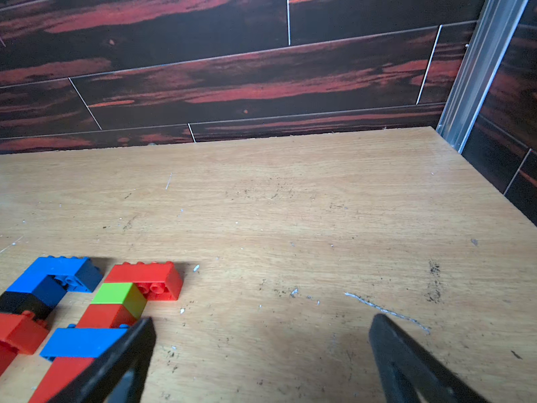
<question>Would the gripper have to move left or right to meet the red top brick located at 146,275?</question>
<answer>left</answer>
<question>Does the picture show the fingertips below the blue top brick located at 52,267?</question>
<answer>yes</answer>
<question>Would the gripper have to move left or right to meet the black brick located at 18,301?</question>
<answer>left</answer>
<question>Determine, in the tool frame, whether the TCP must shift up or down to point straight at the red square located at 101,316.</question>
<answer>down</answer>
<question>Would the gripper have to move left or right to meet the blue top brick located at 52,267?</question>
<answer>left</answer>
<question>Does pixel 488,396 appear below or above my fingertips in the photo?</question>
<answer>below</answer>
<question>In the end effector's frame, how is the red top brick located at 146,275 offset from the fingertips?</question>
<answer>left: 10.5 cm, down: 6.6 cm, forward: 9.6 cm</answer>
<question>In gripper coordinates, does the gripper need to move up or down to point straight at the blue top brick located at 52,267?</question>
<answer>down</answer>
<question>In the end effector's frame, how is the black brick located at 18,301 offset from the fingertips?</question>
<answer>left: 22.4 cm, down: 8.6 cm, forward: 8.4 cm</answer>
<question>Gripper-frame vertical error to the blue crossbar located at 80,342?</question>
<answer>down: 8.0 cm</answer>
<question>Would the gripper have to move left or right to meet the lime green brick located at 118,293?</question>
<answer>left</answer>
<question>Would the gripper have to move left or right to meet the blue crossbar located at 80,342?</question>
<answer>left</answer>
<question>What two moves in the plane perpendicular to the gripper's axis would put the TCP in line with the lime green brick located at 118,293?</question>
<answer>left: 12.4 cm, down: 7.1 cm</answer>
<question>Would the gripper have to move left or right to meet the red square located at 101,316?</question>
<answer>left</answer>
